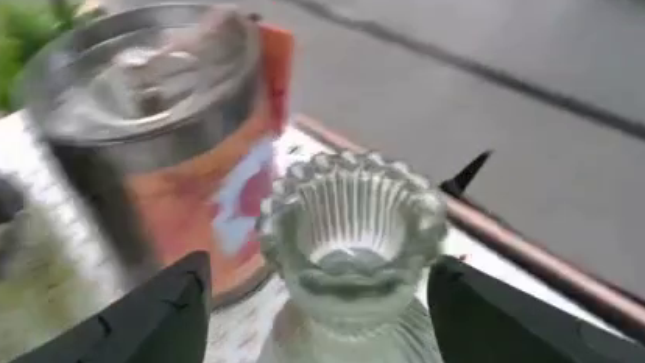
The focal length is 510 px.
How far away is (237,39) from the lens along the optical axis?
6.29 inches

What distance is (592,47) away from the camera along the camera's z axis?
6.625ft

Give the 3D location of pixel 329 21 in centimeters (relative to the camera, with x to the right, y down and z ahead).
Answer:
(2.5, -71.8, 230.3)

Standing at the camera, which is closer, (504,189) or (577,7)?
(504,189)

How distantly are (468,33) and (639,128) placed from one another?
75.0 centimetres

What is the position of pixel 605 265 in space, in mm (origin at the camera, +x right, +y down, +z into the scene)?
(698, 210, 1322)

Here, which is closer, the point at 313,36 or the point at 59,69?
the point at 59,69

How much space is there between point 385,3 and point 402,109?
785mm

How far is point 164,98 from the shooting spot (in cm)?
14.2

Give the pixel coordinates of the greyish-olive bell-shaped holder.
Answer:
[354,312]

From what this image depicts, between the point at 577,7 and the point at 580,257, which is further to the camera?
the point at 577,7

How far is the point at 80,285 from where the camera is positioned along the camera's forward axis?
141mm

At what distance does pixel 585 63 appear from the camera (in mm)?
1949

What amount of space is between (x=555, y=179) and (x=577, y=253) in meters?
0.27

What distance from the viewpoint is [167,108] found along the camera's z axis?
14.0 cm

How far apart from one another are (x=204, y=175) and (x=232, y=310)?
6.6 centimetres

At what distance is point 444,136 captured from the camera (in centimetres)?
170.4

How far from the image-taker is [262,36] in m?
0.17
